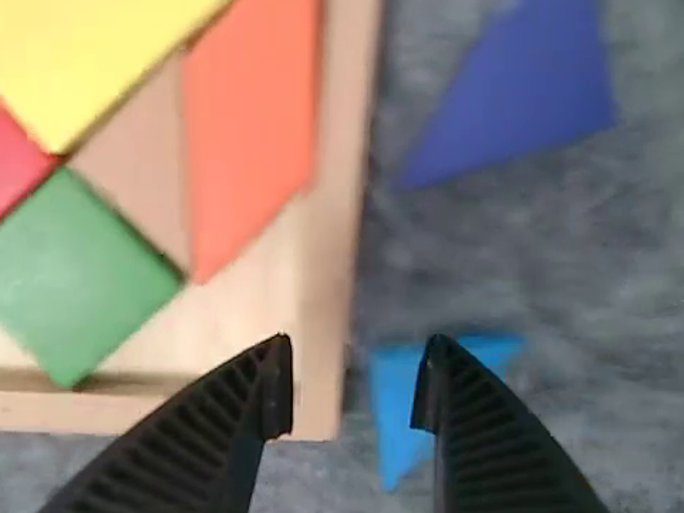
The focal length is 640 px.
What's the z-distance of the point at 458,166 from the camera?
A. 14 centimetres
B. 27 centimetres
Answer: A
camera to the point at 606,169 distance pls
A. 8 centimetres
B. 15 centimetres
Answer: B
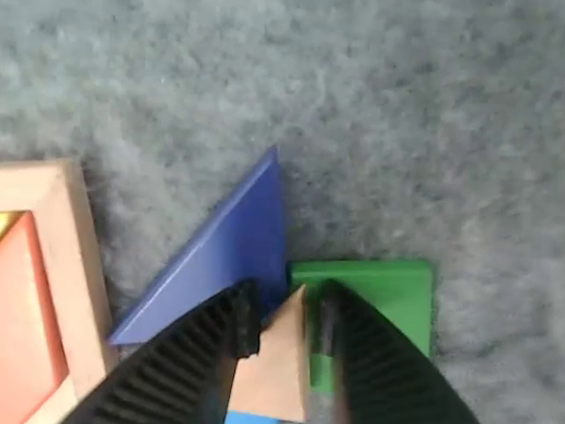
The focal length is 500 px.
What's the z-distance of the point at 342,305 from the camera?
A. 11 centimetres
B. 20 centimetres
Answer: A
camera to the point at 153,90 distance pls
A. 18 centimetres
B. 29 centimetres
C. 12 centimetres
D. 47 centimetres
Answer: C
